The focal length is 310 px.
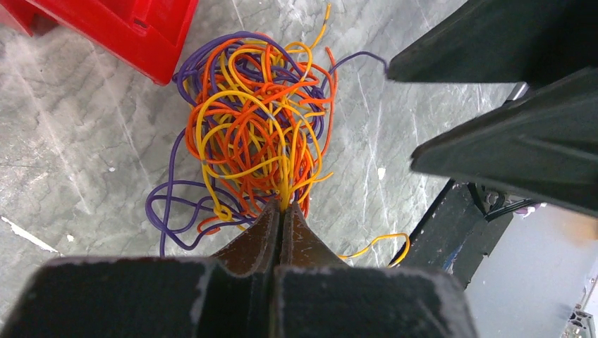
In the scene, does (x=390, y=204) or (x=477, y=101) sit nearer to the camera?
(x=390, y=204)

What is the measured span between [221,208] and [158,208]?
32mm

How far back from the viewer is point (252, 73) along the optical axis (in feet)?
0.515

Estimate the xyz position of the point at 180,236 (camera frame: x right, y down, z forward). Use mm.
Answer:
(-65, 36, 167)

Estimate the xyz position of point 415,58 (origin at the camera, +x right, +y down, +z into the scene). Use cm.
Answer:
(6.2, -6.0, 16.0)

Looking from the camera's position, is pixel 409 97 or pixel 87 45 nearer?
pixel 87 45

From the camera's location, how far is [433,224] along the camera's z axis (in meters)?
0.291

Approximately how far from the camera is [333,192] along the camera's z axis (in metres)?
0.221

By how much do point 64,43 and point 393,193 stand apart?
233mm

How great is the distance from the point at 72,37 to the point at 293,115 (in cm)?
10.2

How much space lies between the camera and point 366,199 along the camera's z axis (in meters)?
0.239

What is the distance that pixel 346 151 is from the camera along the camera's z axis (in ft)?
0.727

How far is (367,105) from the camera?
0.226 metres

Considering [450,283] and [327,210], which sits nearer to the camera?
[450,283]

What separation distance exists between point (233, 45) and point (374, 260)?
0.644 feet

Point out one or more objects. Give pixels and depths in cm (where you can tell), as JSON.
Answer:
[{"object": "red bin", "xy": [127, 35], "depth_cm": 9.7}, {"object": "thin cables", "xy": [257, 134]}]

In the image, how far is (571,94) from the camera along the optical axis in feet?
0.305

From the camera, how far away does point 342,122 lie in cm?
21.6
